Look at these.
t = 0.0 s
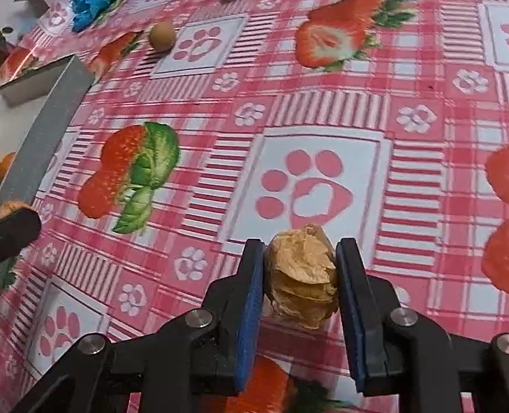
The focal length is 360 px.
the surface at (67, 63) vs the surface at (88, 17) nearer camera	surface at (67, 63)
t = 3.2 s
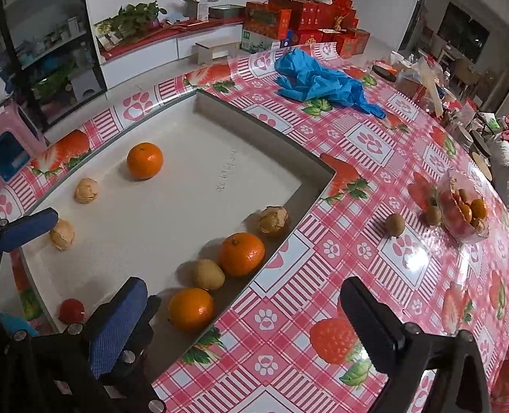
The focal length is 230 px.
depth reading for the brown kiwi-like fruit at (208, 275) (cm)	17
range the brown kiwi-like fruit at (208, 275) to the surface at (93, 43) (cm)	146
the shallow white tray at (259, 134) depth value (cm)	26
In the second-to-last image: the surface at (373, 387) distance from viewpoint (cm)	7
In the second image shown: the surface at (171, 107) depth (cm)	26
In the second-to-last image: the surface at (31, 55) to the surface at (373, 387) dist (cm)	60
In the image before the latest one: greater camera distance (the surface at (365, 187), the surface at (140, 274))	surface at (140, 274)
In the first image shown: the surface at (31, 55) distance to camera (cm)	44
